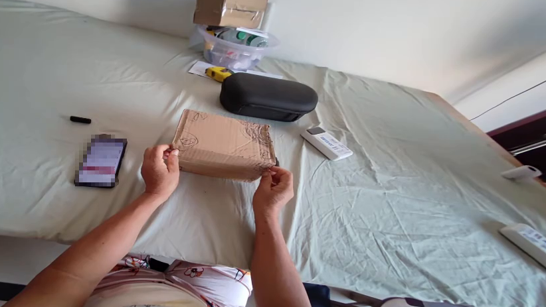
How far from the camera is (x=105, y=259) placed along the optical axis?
226 mm

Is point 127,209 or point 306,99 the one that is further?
point 306,99

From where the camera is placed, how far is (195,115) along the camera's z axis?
0.44 metres

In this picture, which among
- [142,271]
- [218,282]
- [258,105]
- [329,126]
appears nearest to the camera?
[142,271]

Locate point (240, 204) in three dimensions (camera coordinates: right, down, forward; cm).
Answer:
(-6.2, 14.4, 45.5)

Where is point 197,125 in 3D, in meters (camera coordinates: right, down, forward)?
(-0.146, -0.078, 0.418)

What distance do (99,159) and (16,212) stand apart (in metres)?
0.19

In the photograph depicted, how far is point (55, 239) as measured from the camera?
228 mm

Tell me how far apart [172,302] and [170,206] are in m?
0.20

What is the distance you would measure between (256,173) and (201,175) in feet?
0.39

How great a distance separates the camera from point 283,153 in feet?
2.12

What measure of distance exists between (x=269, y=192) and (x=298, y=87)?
469 millimetres

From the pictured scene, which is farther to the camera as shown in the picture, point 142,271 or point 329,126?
point 329,126

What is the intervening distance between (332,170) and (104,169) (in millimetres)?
584

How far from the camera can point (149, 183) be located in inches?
12.62

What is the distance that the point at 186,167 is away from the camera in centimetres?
42.5

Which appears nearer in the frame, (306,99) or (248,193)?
(248,193)

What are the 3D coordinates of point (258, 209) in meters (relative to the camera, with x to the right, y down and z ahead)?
(-0.023, 0.138, 0.401)

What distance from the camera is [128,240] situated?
263 millimetres

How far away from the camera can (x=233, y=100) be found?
64.5cm

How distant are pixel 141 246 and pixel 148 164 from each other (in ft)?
0.64

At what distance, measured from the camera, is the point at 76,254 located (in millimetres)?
200

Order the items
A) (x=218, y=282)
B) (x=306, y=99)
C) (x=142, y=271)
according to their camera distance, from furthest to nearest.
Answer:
(x=306, y=99)
(x=218, y=282)
(x=142, y=271)
